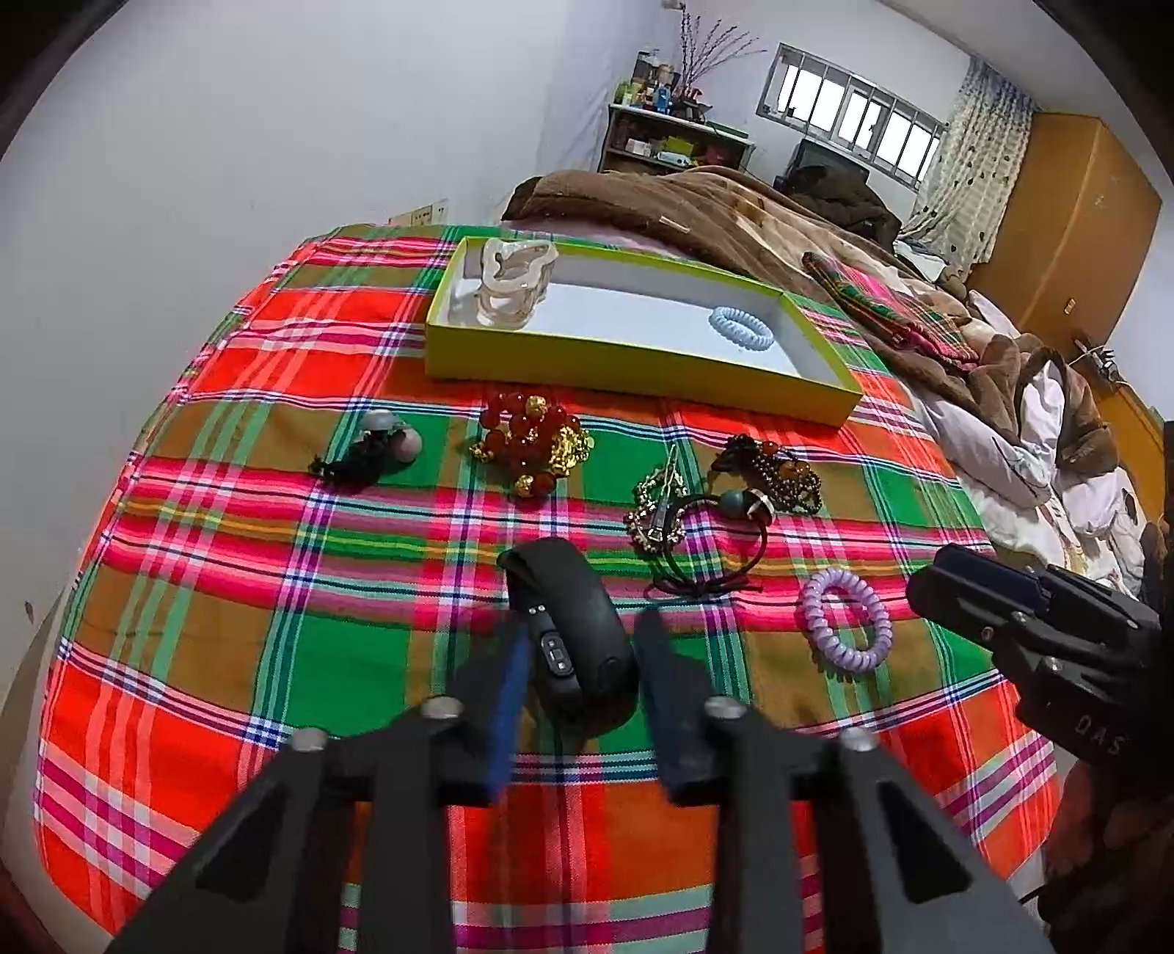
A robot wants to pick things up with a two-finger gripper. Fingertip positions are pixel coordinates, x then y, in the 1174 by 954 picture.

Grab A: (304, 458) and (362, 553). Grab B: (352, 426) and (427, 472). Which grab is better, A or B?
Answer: B

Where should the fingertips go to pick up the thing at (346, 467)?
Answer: [[360, 417], [395, 490]]

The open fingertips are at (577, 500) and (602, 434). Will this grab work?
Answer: No

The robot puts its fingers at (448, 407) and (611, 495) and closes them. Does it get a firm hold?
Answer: Yes

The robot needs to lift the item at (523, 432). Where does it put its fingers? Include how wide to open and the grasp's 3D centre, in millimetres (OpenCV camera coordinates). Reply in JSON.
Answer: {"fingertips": [[495, 492], [552, 403]], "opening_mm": 64, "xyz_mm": [-24, -28, 200]}

